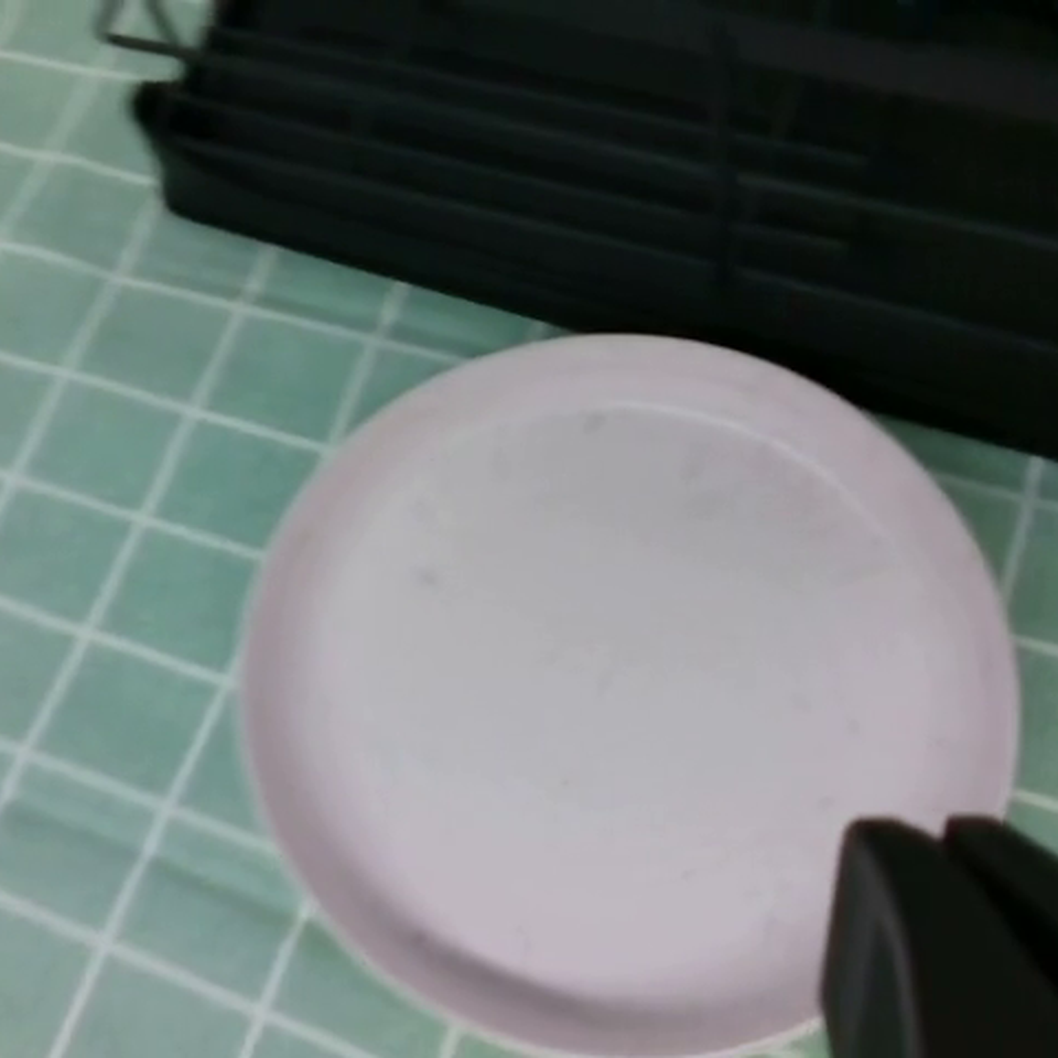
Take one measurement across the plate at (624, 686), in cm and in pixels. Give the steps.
True size ≈ 19.3 cm
Edges: (370, 965), (863, 415)
Size in pixels = √((863 - 370)² + (965 - 415)²) = 739 px
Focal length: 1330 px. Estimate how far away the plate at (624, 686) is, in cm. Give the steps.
Depth = focal length × true size / size in pixels = 1330 × 19.3 / 739 = 34.7 cm
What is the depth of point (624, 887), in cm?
34.1
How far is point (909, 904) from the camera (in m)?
0.095
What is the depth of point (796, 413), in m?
0.366
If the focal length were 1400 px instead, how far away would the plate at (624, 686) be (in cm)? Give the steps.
Depth = focal length × true size / size in pixels = 1400 × 19.3 / 739 = 36.6 cm
